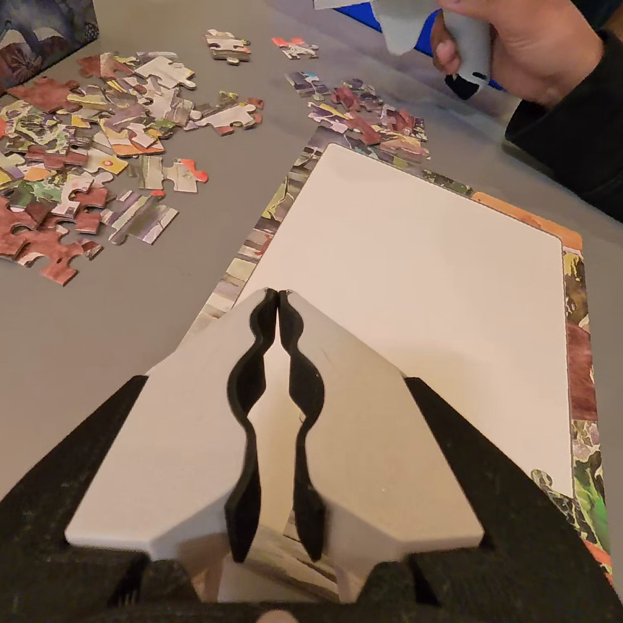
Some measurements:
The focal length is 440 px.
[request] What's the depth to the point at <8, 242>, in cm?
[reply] About 20.5 centimetres.
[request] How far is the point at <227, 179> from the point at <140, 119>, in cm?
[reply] Best guess: 7.0 centimetres.
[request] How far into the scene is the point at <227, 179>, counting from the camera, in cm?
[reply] About 28.5 centimetres.
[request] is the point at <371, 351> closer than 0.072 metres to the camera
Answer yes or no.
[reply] no
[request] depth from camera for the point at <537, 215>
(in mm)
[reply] It's 350 millimetres away.
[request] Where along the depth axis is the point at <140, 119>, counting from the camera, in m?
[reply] About 0.287 metres.
